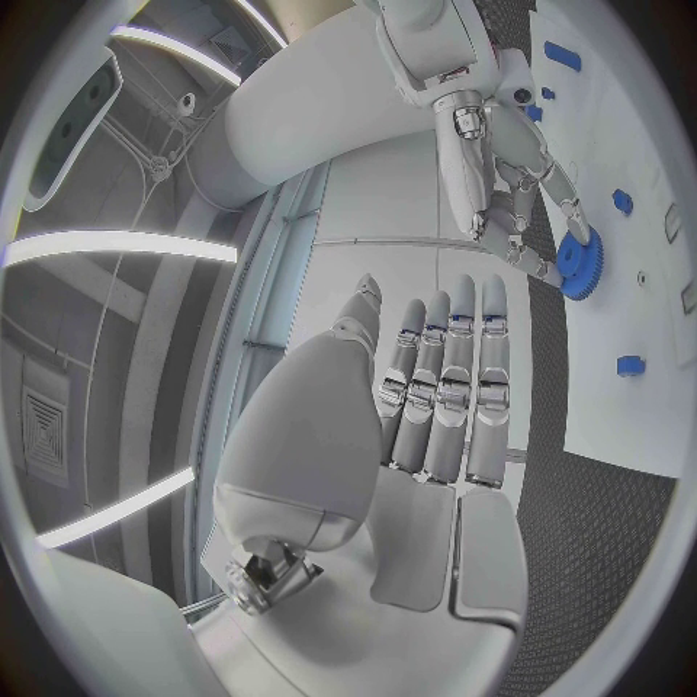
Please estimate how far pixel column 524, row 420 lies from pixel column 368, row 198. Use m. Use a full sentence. A string stretched from pixel column 524, row 420 to pixel column 368, row 198 would measure 1.50 metres.
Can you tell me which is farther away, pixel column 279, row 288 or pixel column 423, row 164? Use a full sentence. Looking at pixel column 279, row 288 and pixel column 423, row 164, the one further back is pixel column 279, row 288.
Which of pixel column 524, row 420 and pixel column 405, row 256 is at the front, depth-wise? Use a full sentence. Out of pixel column 524, row 420 and pixel column 405, row 256, closest to the camera is pixel column 524, row 420.
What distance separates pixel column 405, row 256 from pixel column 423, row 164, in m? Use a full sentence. The estimated distance from pixel column 423, row 164 to pixel column 405, row 256 is 0.69 metres.
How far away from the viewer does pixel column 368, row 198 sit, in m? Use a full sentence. In camera coordinates, pixel column 368, row 198 has a depth of 1.27 metres.
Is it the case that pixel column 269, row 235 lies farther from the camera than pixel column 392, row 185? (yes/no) Yes.
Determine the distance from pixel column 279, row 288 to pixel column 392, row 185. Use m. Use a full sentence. The segment joining pixel column 279, row 288 and pixel column 392, row 185 has a length of 1.36 metres.
